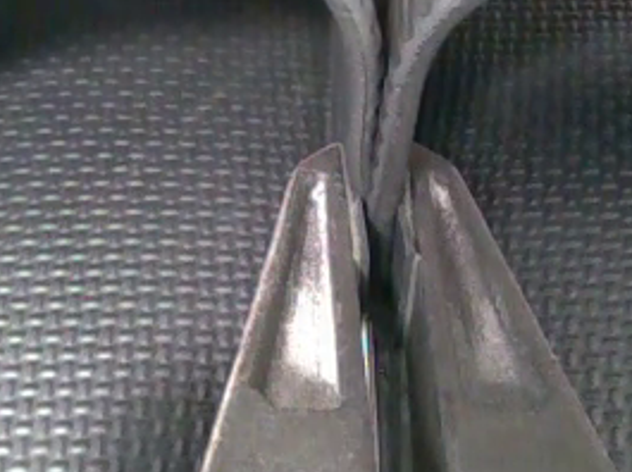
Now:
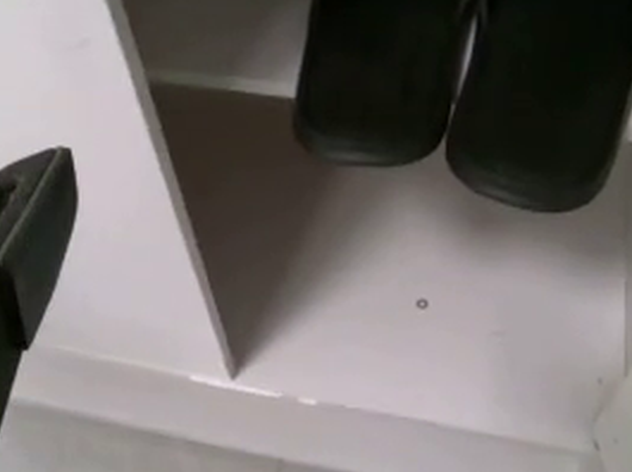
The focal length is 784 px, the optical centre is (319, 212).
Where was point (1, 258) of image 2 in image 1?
on the gripper
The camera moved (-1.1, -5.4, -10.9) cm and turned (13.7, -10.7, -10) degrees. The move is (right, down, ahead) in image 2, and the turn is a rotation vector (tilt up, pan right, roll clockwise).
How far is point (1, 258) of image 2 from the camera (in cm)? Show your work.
Match in image 1: it moves with the camera, so can't triangulate
Depth by eye ~ 10.0 cm
